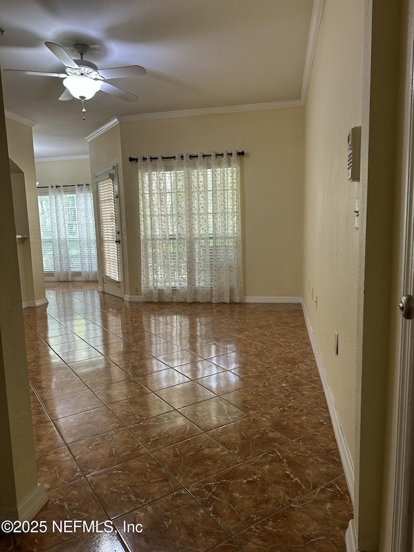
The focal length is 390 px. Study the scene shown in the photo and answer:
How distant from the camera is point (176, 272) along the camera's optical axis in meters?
5.79

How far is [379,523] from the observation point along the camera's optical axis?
1.23 meters

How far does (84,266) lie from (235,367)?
249 inches

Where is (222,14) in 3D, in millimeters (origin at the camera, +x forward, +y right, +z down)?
(3002, 123, -2033)

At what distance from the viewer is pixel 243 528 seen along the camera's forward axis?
148 centimetres

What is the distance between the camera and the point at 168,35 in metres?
3.28

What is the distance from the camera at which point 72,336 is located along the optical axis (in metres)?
4.31

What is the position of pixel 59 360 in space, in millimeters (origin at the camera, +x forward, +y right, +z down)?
(3512, -1339, 765)

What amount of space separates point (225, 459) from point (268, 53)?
3553 millimetres

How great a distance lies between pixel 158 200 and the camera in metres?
5.72

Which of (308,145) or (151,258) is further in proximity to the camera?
(151,258)

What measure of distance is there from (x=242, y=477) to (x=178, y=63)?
3722 millimetres

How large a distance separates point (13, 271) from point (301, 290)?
4.50 meters

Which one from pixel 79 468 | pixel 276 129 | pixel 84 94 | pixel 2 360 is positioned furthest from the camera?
pixel 276 129

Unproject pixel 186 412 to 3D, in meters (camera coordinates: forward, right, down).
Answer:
(2.43, -0.13, 0.86)

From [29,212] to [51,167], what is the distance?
344cm

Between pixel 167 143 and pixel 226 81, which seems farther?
pixel 167 143

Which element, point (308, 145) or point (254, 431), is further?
point (308, 145)

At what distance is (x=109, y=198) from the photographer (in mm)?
6316

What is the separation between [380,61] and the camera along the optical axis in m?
1.08

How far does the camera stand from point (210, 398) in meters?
2.62

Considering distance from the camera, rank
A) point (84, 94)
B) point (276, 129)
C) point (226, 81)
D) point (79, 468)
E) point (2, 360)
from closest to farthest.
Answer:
1. point (2, 360)
2. point (79, 468)
3. point (84, 94)
4. point (226, 81)
5. point (276, 129)

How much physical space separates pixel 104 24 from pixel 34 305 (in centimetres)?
419
